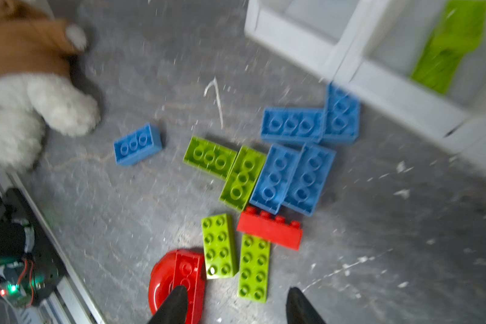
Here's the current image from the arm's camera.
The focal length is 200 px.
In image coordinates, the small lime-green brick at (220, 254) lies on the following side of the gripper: left.
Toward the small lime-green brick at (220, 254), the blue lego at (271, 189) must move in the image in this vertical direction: down.
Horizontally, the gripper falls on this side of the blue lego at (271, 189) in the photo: left
